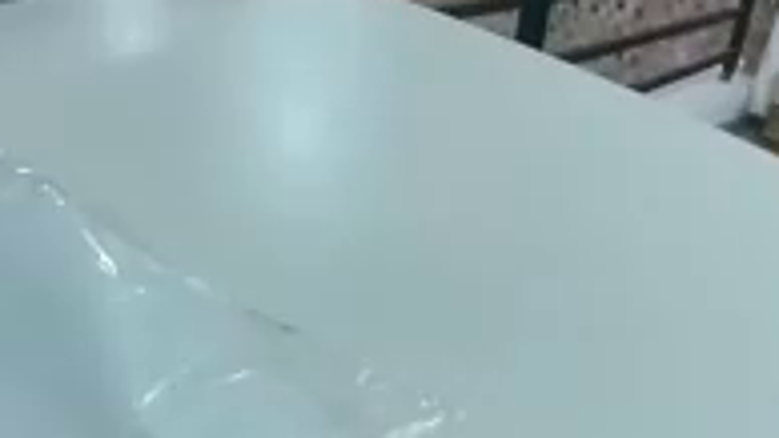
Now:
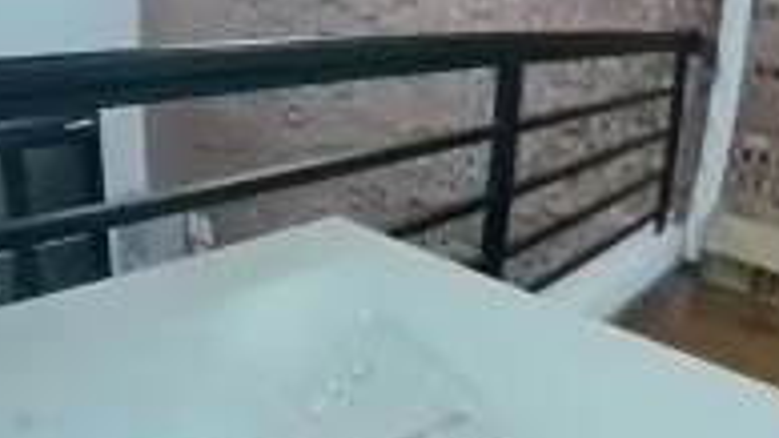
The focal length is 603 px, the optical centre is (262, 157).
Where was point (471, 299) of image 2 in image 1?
[413, 31]
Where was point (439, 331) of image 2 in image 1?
[349, 55]
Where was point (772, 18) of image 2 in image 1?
out of view
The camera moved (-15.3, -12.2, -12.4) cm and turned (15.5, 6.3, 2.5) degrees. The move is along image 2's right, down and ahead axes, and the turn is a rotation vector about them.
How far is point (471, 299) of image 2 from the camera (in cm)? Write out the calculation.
In image 1: (413, 31)
Lens distortion: too large to triangulate
Estimated depth: about 59.9 cm
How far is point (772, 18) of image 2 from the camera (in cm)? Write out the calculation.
In image 1: out of view, so can't triangulate
Estimated depth: about 201.9 cm
